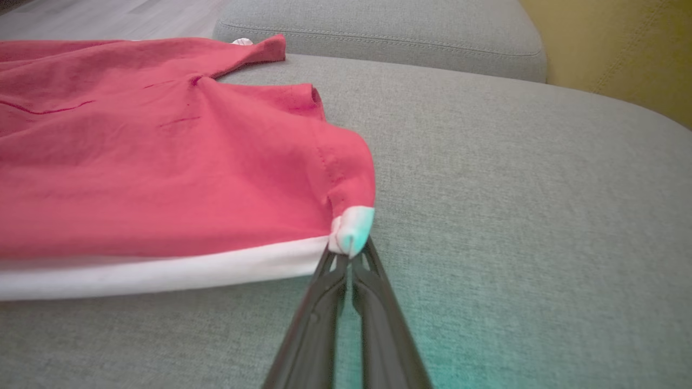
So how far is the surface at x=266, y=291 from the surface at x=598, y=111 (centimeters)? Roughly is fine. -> Straight line: 32 centimeters.
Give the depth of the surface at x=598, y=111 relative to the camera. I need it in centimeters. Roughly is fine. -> Roughly 24 centimeters.
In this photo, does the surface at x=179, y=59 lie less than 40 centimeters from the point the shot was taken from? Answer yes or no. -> Yes.
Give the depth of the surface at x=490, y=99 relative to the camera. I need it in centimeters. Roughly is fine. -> I'd estimate 23 centimeters.
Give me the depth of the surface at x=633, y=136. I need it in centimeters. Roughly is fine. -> It's 21 centimeters away.
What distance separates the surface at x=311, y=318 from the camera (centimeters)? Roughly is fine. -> About 7 centimeters from the camera.
